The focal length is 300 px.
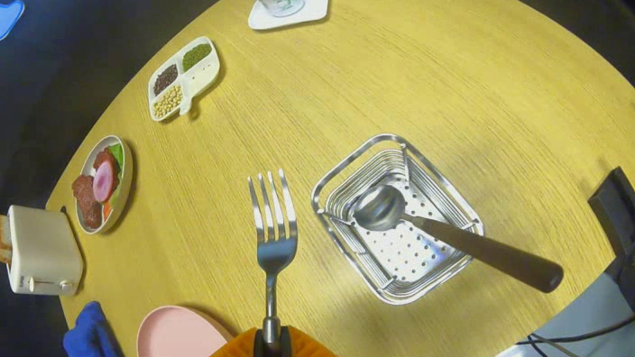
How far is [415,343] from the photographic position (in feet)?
0.679

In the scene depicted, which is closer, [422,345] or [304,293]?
[422,345]

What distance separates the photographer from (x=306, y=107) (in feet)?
1.105

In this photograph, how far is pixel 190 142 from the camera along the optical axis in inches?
15.93

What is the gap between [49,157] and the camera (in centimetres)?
56.3

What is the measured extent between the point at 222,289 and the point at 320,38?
394 millimetres

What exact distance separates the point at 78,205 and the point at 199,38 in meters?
0.453

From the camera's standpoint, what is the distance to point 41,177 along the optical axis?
1.899 feet

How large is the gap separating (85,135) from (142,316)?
23.41 inches

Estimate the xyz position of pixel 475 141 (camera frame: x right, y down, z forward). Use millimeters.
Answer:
(148, -43, 247)

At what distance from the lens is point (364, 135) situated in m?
0.294

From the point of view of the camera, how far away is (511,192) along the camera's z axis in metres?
0.219

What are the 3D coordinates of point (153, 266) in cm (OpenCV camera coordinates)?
(-22.8, 13.7, 35.1)

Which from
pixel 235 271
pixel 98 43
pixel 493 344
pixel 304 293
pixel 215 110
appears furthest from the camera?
pixel 98 43

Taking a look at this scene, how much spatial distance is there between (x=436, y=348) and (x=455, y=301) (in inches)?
1.98

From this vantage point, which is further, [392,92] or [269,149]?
[269,149]

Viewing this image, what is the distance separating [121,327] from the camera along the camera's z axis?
0.342m
